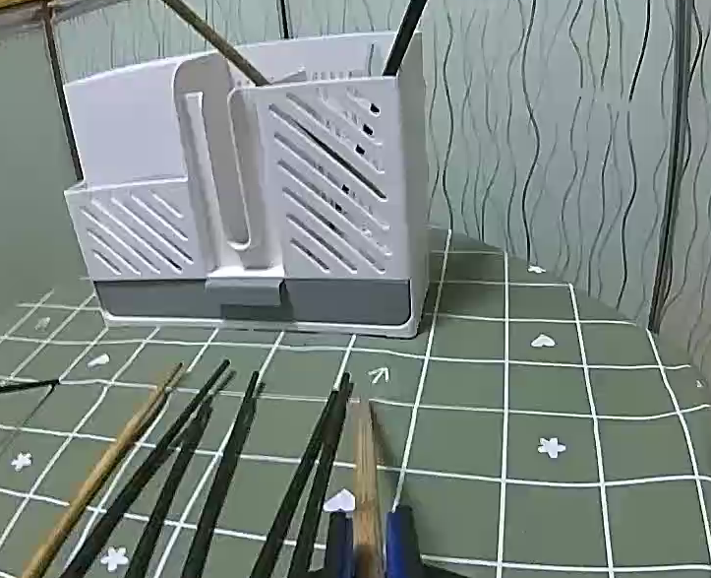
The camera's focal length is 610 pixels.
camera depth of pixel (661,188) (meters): 0.580
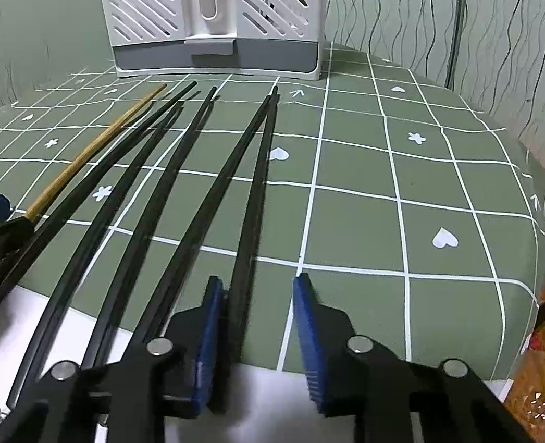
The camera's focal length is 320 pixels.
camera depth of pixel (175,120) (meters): 0.230
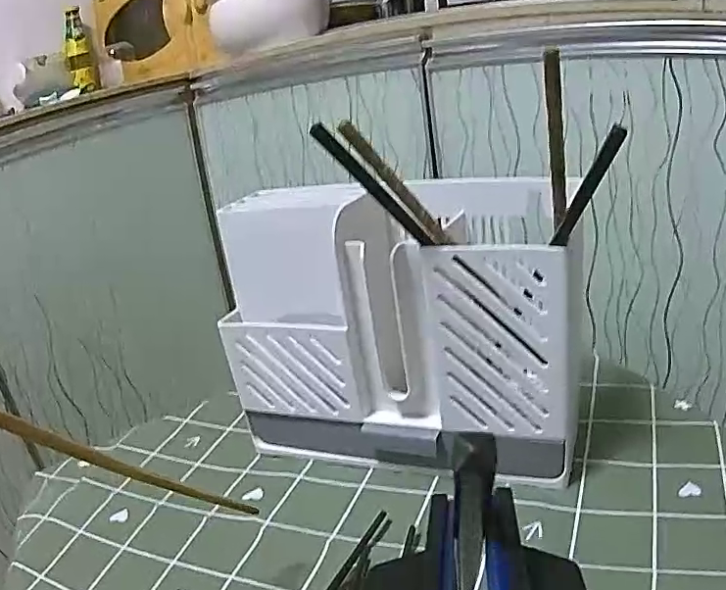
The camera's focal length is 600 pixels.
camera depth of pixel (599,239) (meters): 0.634
